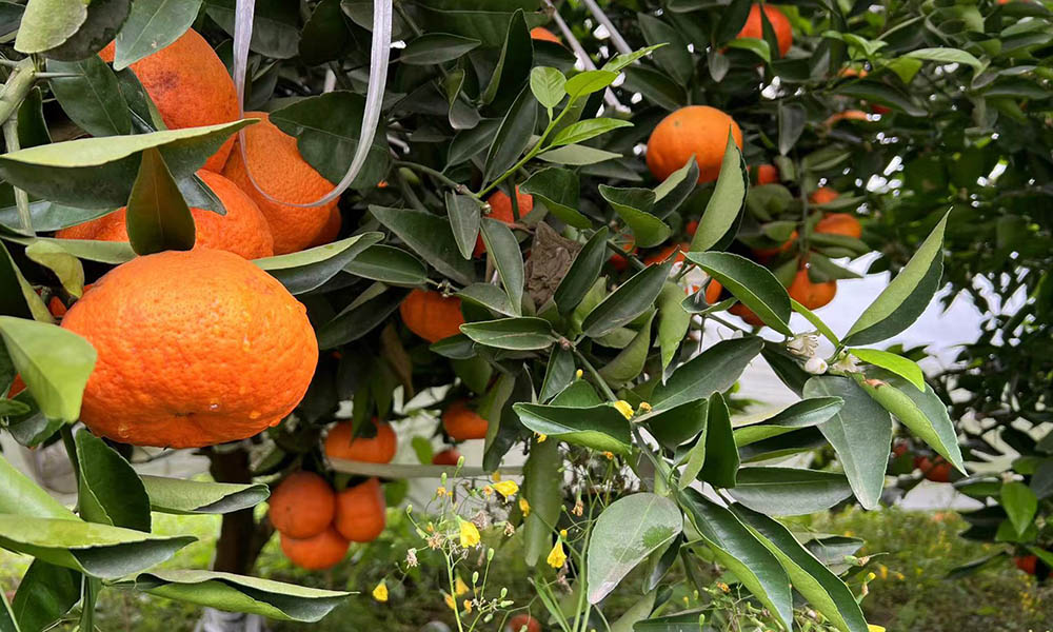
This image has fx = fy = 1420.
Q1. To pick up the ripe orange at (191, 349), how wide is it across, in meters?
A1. 0.08 m

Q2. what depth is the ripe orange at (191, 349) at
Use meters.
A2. 0.46 m

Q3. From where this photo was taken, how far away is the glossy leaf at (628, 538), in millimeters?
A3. 509 mm

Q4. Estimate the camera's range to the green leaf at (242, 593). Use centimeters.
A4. 46 cm

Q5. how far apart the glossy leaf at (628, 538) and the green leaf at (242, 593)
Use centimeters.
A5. 14 cm

